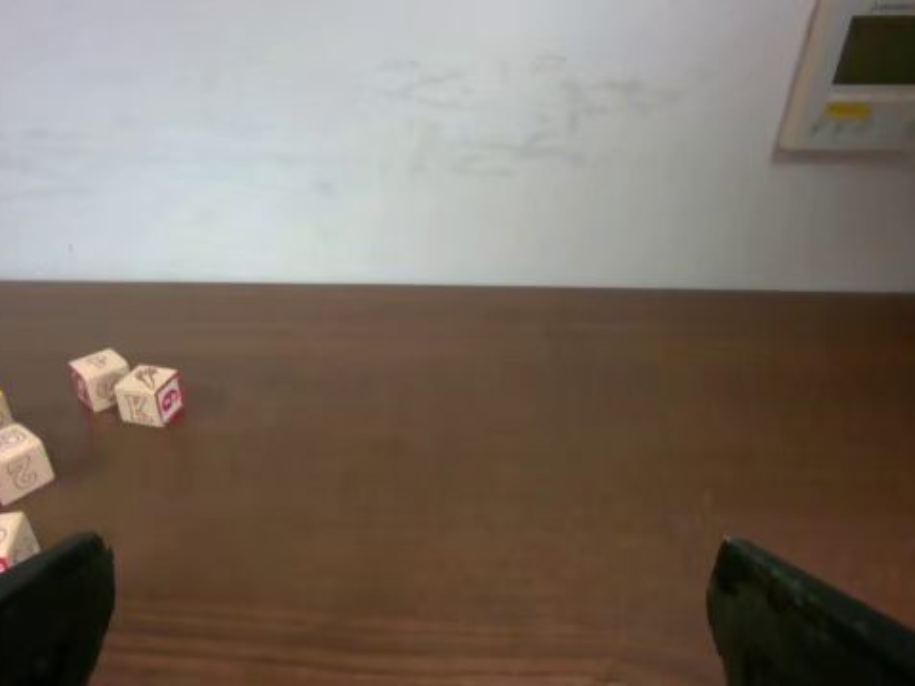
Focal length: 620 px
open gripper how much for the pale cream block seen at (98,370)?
about 3.5 centimeters

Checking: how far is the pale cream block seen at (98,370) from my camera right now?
about 42.6 centimeters

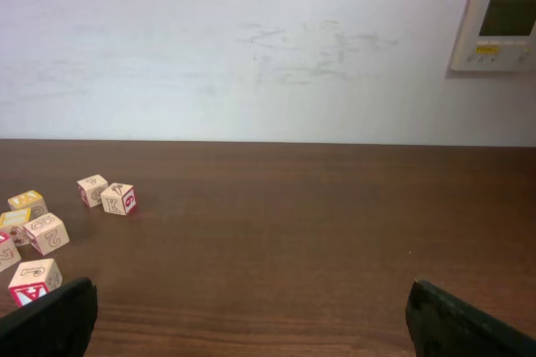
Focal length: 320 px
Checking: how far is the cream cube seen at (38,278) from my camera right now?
about 28.4 centimeters

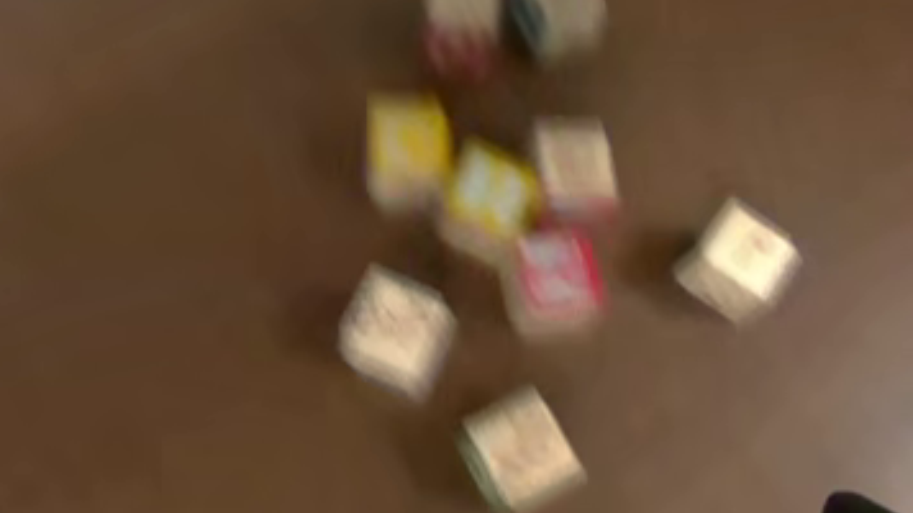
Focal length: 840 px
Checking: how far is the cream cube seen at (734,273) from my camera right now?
about 33.0 centimeters

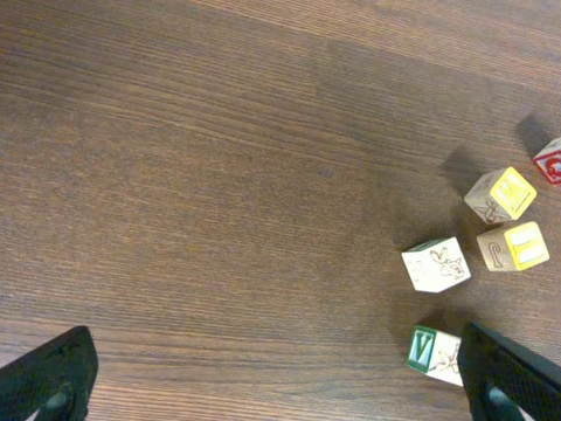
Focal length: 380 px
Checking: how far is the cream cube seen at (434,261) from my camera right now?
about 26.2 centimeters

